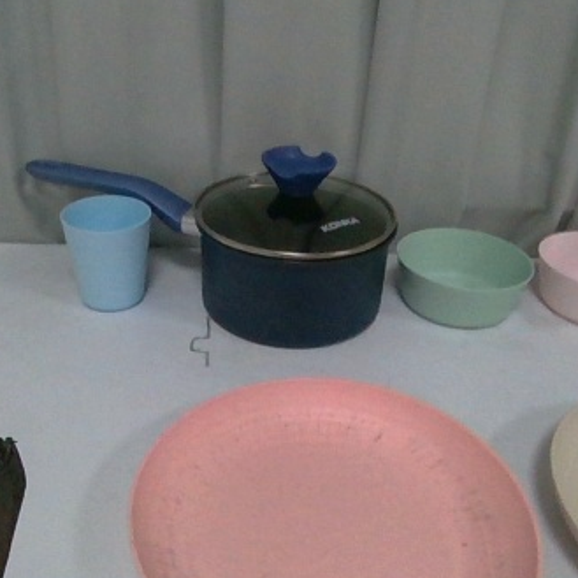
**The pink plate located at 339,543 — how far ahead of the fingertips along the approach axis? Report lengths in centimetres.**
20.7 centimetres

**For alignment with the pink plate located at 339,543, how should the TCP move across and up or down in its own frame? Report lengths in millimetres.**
Right by 57 millimetres; down by 262 millimetres

